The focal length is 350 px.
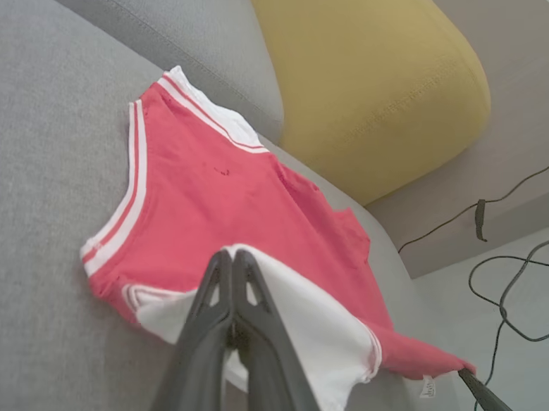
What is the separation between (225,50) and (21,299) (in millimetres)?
567

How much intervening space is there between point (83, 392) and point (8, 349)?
0.135 ft

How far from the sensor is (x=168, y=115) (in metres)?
0.295

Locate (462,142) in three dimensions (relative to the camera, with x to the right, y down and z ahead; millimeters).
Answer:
(412, -138, 822)

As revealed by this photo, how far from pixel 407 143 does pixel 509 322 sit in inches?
22.72

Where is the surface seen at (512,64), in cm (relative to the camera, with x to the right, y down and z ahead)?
(55.9, -33.4, 89.4)

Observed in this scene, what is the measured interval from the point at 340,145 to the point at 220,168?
0.475 meters

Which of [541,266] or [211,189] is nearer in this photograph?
[211,189]

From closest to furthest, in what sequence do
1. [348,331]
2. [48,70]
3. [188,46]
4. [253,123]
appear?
1. [348,331]
2. [48,70]
3. [188,46]
4. [253,123]

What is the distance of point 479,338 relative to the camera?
970 mm

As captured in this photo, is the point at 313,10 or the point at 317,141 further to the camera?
the point at 313,10

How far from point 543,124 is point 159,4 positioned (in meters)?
0.812

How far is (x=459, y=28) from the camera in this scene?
39.65 inches

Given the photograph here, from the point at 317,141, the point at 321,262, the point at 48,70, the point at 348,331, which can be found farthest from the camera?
the point at 317,141

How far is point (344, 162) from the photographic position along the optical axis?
2.571 ft

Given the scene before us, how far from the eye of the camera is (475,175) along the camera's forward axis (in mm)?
853

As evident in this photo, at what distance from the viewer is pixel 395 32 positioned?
0.734 meters

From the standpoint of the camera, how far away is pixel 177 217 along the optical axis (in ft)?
0.814

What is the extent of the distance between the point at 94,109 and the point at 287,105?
2.063ft

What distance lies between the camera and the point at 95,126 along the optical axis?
241 mm

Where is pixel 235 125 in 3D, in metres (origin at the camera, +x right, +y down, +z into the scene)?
(-0.046, -0.091, 0.400)

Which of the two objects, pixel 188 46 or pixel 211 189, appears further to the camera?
pixel 188 46

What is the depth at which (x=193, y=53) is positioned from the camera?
1.803ft
